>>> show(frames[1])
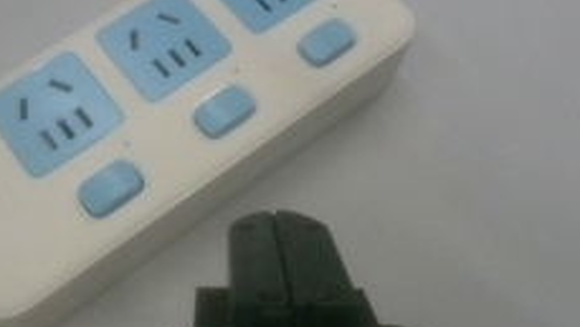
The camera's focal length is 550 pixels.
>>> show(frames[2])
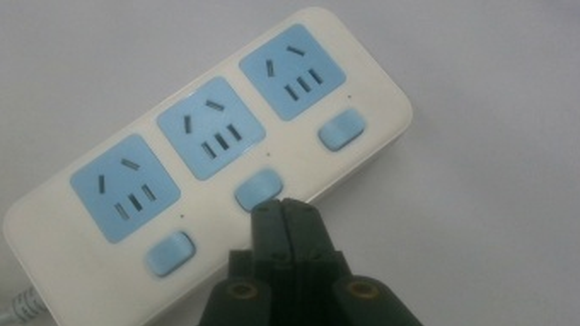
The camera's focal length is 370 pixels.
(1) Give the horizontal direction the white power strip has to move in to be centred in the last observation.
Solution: right
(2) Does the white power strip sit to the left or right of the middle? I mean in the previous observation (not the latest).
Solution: left
